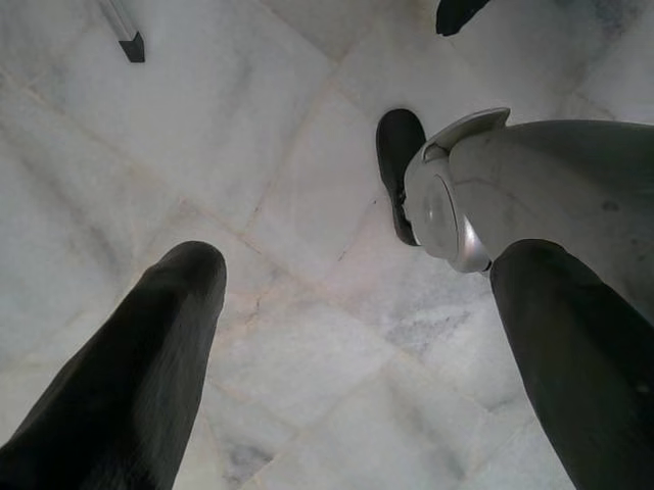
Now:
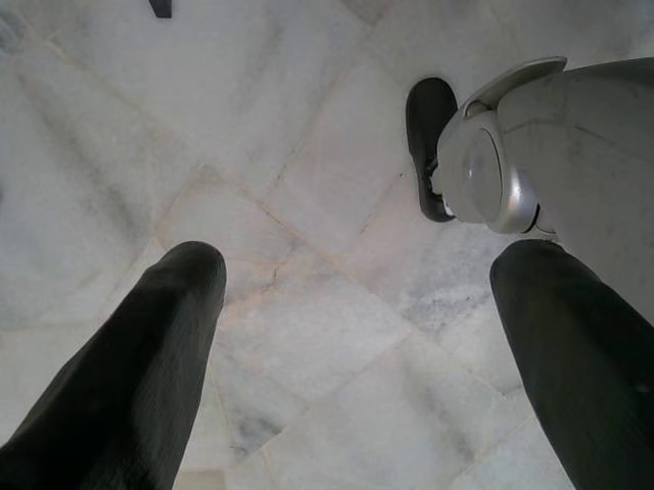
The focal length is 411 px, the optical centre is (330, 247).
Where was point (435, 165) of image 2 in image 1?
[404, 197]
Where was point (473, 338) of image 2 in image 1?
[456, 357]
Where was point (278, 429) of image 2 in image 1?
[269, 456]
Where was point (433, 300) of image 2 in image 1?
[414, 322]
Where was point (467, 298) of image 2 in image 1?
[447, 318]
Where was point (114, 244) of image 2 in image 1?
[99, 281]
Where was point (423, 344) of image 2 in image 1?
[407, 365]
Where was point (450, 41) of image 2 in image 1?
[414, 73]
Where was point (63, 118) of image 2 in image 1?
[43, 162]
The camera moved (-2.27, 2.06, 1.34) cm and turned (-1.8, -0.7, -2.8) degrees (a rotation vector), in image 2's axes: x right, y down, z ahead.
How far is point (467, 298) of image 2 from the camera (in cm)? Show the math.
Match in image 1: (447, 318)
Lens distortion: small
Corrected for the turn = (447, 318) rotated by (1.8, 0.7, 2.8) degrees = (449, 311)
Shift in x = 449 − 467 = -18 px
Pixels from centre = 449 − 330 = 119 px
Depth = (focal length × move right − pixels from centre × move ahead) ÷ shift = (411 × (-2.27) − 119 × 1.34) ÷ (-18) = (-932.97 − 159.46) ÷ (-18) = -1092.43 ÷ (-18) = 60.7 cm
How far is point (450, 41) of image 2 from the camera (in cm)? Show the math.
Match in image 1: (414, 73)
Lens distortion: small
Corrected for the turn = (414, 73) rotated by (1.8, 0.7, 2.8) degrees = (429, 62)
Shift in x = 429 − 450 = -21 px
Pixels from centre = 429 − 330 = 99 px
Depth = (focal length × move right − pixels from centre × move ahead) ÷ shift = (411 × (-2.27) − 99 × 1.34) ÷ (-21) = (-932.97 − 132.66) ÷ (-21) = -1065.63 ÷ (-21) = 50.7 cm
